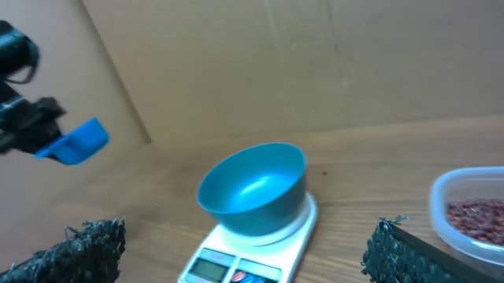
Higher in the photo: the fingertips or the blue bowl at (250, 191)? The blue bowl at (250, 191).
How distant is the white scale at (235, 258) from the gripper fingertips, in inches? 11.2 inches.
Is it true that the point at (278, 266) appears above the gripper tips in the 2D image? No.
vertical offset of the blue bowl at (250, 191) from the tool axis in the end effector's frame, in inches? Down: 7.5 inches.
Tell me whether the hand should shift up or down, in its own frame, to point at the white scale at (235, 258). Down.
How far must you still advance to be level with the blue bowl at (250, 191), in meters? 0.291 meters.
